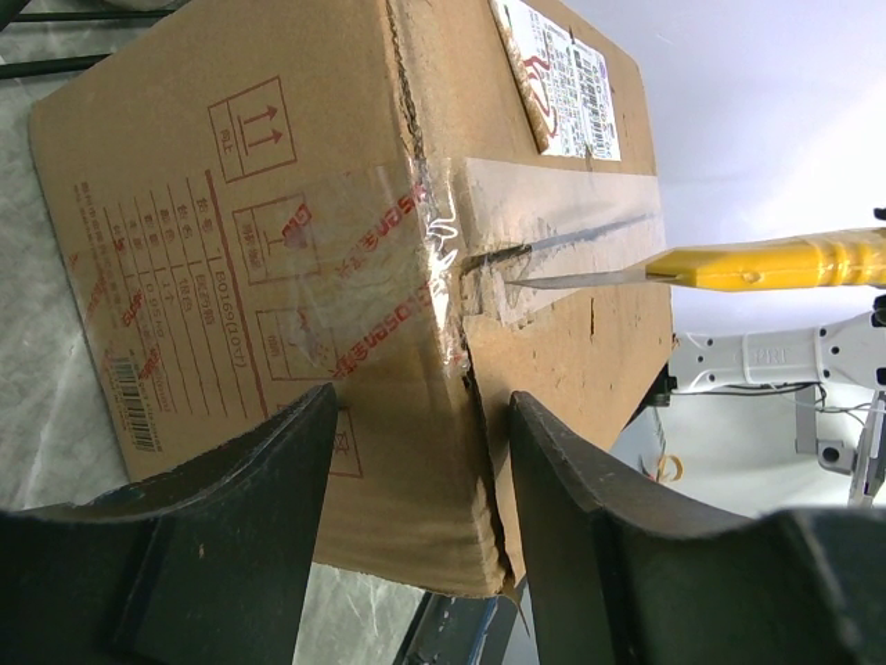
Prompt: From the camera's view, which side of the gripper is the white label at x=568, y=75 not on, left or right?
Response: left

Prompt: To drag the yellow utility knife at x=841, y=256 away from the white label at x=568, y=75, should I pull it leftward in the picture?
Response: no

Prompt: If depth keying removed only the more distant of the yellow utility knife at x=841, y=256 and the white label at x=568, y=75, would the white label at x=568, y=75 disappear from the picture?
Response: yes

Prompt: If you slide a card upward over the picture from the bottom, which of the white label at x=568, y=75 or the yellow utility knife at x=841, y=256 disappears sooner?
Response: the yellow utility knife

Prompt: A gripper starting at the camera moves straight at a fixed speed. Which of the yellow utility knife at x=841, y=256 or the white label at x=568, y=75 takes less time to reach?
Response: the yellow utility knife

